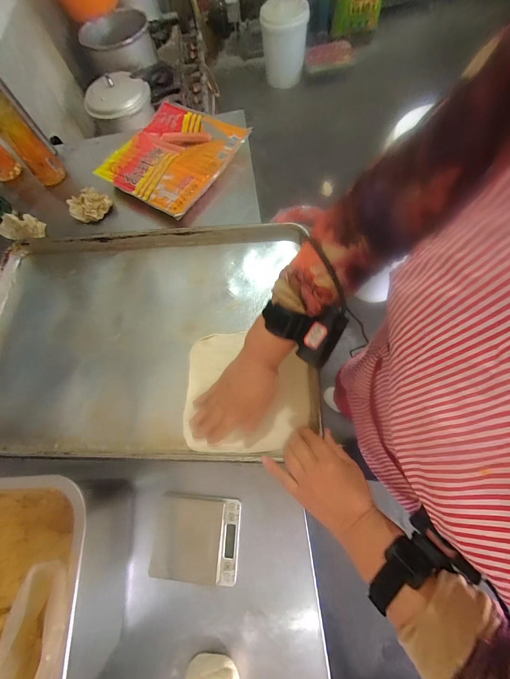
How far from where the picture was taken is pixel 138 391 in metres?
0.455

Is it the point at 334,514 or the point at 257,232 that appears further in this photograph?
the point at 257,232

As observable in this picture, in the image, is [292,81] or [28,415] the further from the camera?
[292,81]

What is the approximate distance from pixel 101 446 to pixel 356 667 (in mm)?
1197

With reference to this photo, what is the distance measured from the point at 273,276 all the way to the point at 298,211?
0.933 metres

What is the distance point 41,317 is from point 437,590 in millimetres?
670

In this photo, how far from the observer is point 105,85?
3.514ft

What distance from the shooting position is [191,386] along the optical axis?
0.433 m

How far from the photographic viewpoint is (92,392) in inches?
17.99

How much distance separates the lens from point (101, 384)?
461mm

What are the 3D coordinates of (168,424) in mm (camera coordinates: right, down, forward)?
(-137, 134, 430)

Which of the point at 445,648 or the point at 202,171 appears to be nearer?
the point at 445,648

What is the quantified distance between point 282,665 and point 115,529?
29.2cm

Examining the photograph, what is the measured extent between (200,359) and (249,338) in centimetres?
12.7

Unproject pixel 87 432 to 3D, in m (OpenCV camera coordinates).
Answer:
(-0.265, 0.147, 0.431)

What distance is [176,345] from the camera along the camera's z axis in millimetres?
477

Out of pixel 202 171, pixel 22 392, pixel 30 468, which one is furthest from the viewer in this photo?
pixel 202 171

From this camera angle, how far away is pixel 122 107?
114.4 cm

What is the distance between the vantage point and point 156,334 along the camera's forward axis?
486 millimetres

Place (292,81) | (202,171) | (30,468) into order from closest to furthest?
(30,468)
(202,171)
(292,81)

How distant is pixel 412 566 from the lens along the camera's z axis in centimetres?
26.6

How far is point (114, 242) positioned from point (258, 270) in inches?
11.56

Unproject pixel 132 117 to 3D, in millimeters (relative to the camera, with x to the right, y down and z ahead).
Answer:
(-543, -988, 1212)
